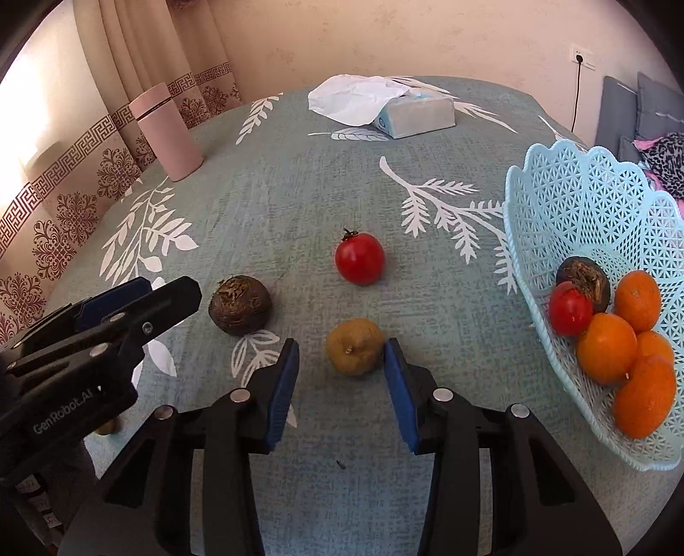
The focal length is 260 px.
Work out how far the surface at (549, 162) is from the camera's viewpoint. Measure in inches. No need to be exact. Around 5 inches.
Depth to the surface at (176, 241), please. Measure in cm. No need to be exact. About 23 centimetres from the camera.
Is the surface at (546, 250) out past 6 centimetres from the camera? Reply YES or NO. YES
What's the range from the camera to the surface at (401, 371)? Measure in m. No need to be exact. 0.09 metres, roughly.
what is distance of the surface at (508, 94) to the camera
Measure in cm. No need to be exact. 30 centimetres from the camera.
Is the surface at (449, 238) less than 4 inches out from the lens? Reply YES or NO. NO
